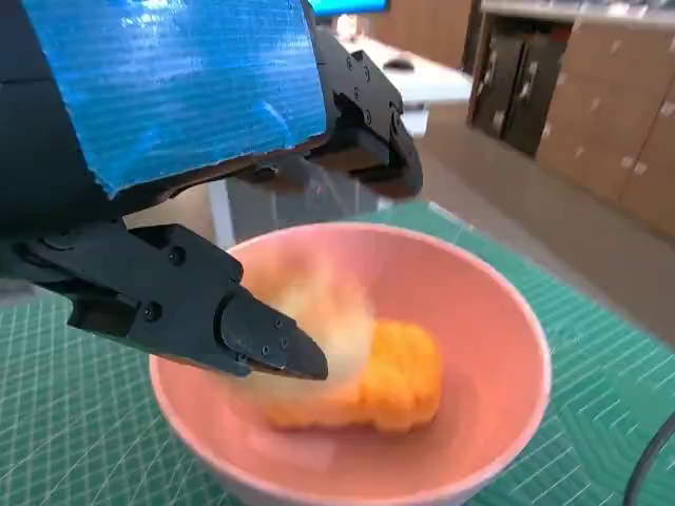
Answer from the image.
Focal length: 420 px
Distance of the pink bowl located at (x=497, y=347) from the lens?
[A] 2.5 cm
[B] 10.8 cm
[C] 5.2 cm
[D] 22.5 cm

[D] 22.5 cm

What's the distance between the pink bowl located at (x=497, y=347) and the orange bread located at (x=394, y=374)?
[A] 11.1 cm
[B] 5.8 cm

[B] 5.8 cm

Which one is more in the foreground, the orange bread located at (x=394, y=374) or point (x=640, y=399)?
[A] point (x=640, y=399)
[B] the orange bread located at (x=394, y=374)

[B] the orange bread located at (x=394, y=374)

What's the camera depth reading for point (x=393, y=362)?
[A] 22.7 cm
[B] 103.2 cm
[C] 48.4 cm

[A] 22.7 cm

